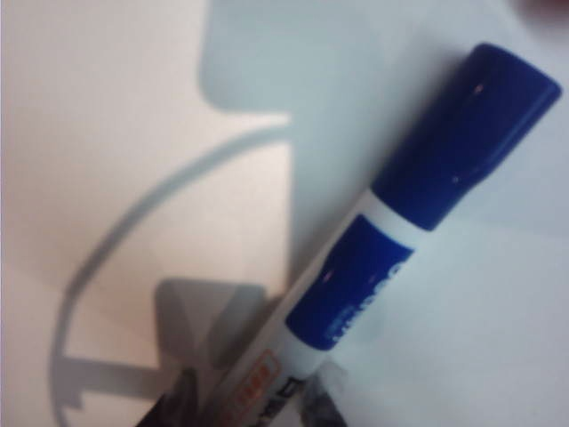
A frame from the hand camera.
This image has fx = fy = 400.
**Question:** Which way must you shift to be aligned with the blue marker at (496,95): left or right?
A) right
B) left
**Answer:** A) right

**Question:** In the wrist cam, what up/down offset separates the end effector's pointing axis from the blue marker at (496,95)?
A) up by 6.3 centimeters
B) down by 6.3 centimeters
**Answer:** A) up by 6.3 centimeters

